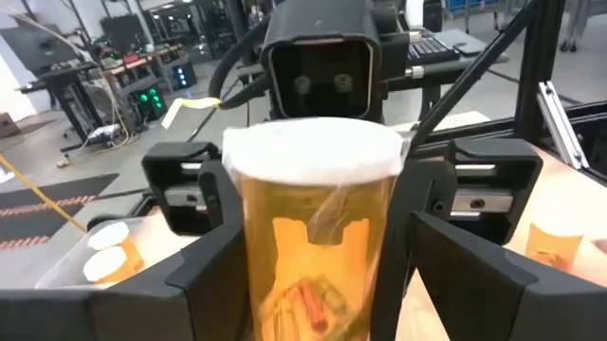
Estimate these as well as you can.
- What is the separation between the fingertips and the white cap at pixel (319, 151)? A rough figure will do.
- About 5 cm
